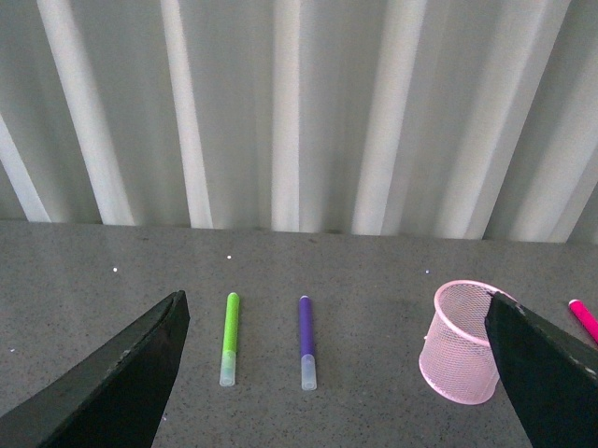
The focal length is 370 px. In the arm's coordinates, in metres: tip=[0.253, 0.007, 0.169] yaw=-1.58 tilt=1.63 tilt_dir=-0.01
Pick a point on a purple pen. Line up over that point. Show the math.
Purple pen: pixel (306, 341)
Spot straight below the gripper: below the picture
Offset right in the picture: about 0.007 m
Offset up in the picture: about 0.252 m
Picture right, in the arm's axes = (cos(yaw), sin(yaw)) = (cos(-1.58), sin(-1.58)) = (-0.009, -1.000)
Picture up, in the arm's axes = (-sin(yaw), cos(yaw)) = (1.000, -0.009)
Move = offset right * picture right + offset up * picture up = 0.007 * (-0.009, -1.000) + 0.252 * (1.000, -0.009) = (0.252, -0.009) m
Target = tip + move = (0.253, 0.007) + (0.252, -0.009) = (0.505, -0.002) m
Distance to move = sqrt(0.252^2 + (-0.009)^2) = 0.252 m
Lined up to begin with (within 0.02 m)? 0.252 >= 0.02, so no
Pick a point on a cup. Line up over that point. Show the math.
Cup: pixel (462, 343)
Spot straight below the gripper: below the picture
Offset right in the picture: about 0.149 m
Offset up in the picture: about 0.179 m
Picture right, in the arm's axes = (cos(yaw), sin(yaw)) = (cos(-1.58), sin(-1.58)) = (-0.009, -1.000)
Picture up, in the arm's axes = (-sin(yaw), cos(yaw)) = (1.000, -0.009)
Move = offset right * picture right + offset up * picture up = 0.149 * (-0.009, -1.000) + 0.179 * (1.000, -0.009) = (0.178, -0.151) m
Target = tip + move = (0.253, 0.007) + (0.178, -0.151) = (0.431, -0.144) m
Distance to move = sqrt(0.178^2 + (-0.151)^2) = 0.233 m
Lined up to begin with (within 0.02 m)? 0.233 >= 0.02, so no
